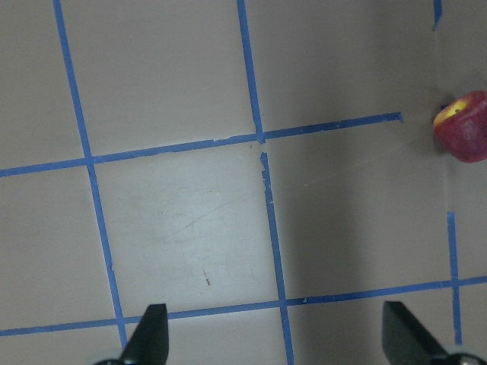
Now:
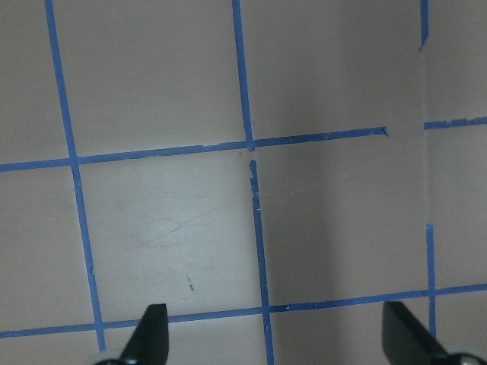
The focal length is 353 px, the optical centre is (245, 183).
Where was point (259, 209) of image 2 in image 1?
[272, 202]
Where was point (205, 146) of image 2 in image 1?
[215, 140]
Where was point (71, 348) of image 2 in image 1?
[94, 343]
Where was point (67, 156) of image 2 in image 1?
[82, 156]
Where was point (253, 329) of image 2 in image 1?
[271, 323]
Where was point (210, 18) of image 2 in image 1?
[215, 12]
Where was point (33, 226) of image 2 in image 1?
[54, 226]
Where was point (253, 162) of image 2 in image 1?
[264, 154]
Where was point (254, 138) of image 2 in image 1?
[264, 129]
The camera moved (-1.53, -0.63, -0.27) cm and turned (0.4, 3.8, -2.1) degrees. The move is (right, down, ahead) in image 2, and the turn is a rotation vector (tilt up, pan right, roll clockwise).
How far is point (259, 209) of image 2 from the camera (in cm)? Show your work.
In image 1: (272, 202)
Lens distortion: small
Without the rotation = (272, 202) rotated by (-0.4, -3.8, 2.1) degrees = (248, 205)
Parallax in x = 248 - 259 = -11 px
Pixels from centre = 248 - 245 = 3 px
Depth = (focal length * move right - pixels from centre * move ahead) / parallax = (353 * (-1.53) - 3 * (-0.27)) / (-11) = (-540.09 - (-0.81)) / (-11) = -539.28 / (-11) = 49.0 cm
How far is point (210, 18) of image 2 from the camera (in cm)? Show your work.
In image 1: (215, 12)
Lens distortion: small
Without the rotation = (215, 12) rotated by (-0.4, -3.8, 2.1) degrees = (198, 12)
Parallax in x = 198 - 210 = -12 px
Pixels from centre = 198 - 245 = -47 px
Depth = (focal length * move right - pixels from centre * move ahead) / parallax = (353 * (-1.53) - (-47) * (-0.27)) / (-12) = (-540.09 - 12.69) / (-12) = -552.78 / (-12) = 46.1 cm
